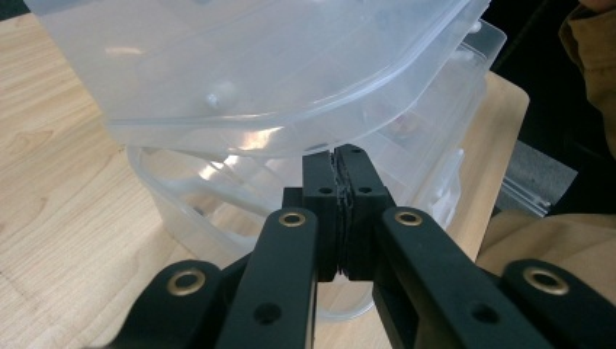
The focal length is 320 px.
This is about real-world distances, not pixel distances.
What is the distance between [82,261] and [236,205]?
0.428ft

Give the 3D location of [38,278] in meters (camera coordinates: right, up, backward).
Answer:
(-0.207, -0.080, -0.240)

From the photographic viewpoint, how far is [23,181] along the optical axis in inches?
10.95

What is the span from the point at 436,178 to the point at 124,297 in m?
0.263

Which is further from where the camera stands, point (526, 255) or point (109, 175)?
point (526, 255)

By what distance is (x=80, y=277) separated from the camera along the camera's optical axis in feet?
0.809

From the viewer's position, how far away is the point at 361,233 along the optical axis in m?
0.086

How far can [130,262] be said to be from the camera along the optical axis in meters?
0.260

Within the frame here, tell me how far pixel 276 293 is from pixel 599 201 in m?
0.567

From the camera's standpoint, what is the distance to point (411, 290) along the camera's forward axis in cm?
6.0

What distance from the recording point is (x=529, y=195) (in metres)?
1.280

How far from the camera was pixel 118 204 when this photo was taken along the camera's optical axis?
0.933 ft

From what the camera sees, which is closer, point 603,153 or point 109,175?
point 109,175

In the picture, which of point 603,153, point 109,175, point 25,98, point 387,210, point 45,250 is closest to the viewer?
point 387,210

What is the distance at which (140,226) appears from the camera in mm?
278

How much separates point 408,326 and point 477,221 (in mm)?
338

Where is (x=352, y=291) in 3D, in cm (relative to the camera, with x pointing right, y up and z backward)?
(4.0, -10.6, -28.5)

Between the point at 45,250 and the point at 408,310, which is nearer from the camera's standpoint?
the point at 408,310

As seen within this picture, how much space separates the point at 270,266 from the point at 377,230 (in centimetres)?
3.0

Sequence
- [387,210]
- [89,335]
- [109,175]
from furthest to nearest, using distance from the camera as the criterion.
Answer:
[109,175] > [89,335] > [387,210]

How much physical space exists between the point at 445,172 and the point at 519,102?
367mm

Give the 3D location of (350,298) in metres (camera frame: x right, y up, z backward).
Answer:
(0.038, -0.111, -0.281)

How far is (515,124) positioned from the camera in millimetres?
474
